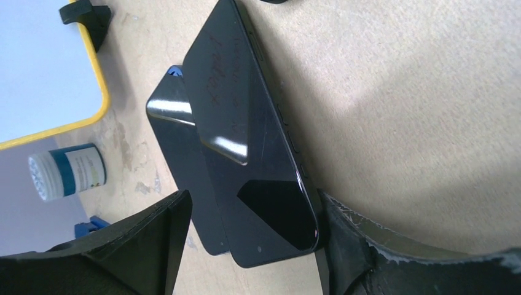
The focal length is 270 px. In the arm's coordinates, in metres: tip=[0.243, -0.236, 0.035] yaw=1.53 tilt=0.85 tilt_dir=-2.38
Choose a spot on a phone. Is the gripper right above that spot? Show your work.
Phone: pixel (266, 195)
Going straight down, the gripper lands at: (258, 190)
Gap right in the picture ~ 0.007 m
Gap up in the picture ~ -0.001 m
Picture right, in the arm's axes = (cos(yaw), sin(yaw)) = (cos(1.53), sin(1.53)) = (0.041, 0.999)
Picture up, in the arm's axes = (-sin(yaw), cos(yaw)) = (-0.999, 0.041)
Move = gap right * picture right + gap up * picture up = 0.007 * (0.041, 0.999) + (-0.001) * (-0.999, 0.041) = (0.001, 0.007) m
Target = tip + move = (0.243, -0.236) + (0.001, 0.007) = (0.244, -0.229) m
Length of the move = sqrt(0.001**2 + 0.007**2) = 0.007 m
Lined up (within 0.02 m)? 0.007 < 0.02, so yes
